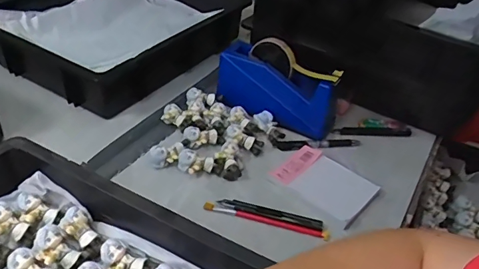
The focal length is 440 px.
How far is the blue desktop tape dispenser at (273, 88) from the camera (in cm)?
71.1
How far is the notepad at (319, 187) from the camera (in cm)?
61.4
